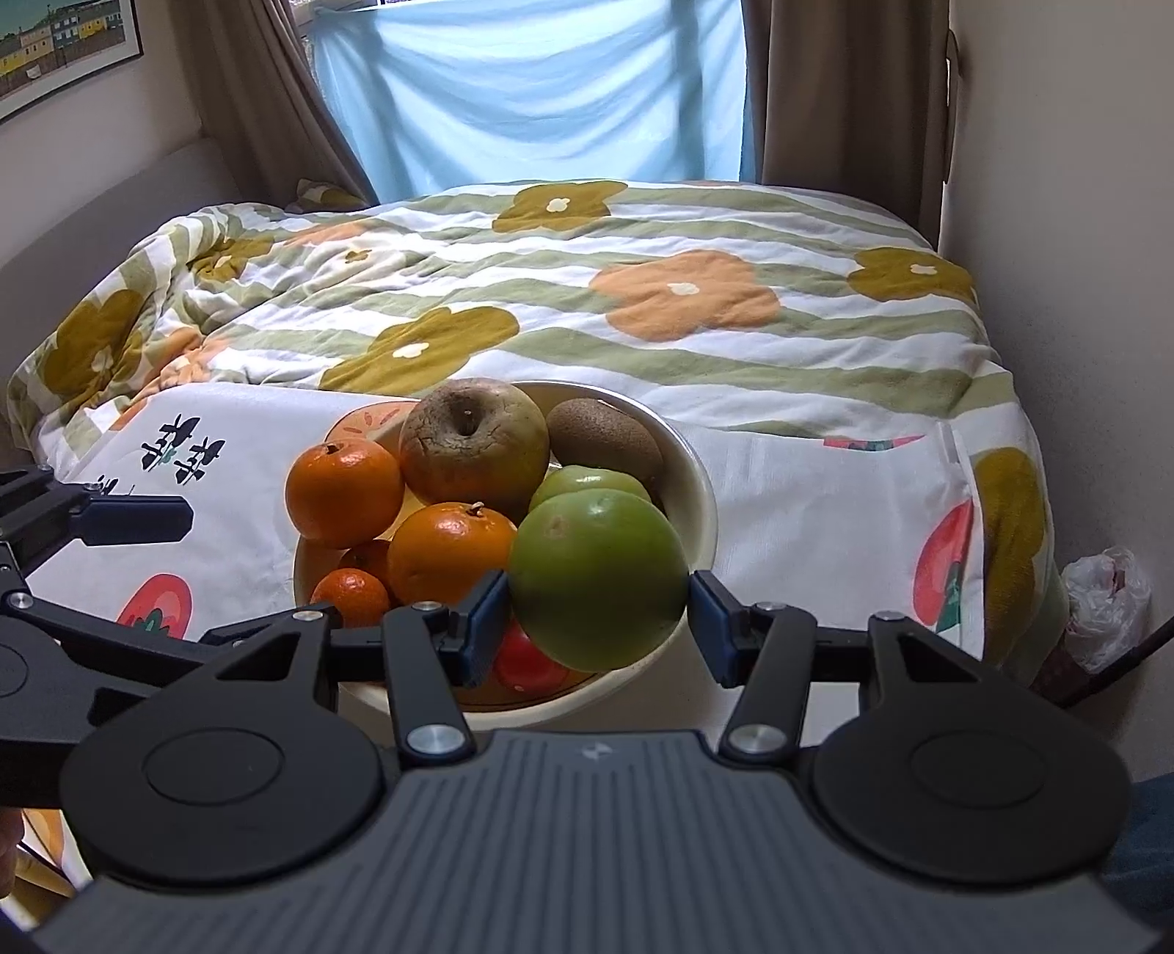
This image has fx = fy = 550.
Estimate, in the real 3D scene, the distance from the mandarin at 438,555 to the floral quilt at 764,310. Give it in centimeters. 66.3 centimeters.
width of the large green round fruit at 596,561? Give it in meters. 0.043 meters.
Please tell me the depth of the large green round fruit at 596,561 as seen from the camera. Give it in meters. 0.123 meters.
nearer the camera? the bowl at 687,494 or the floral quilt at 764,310 The bowl.
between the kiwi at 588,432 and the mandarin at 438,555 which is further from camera The kiwi.
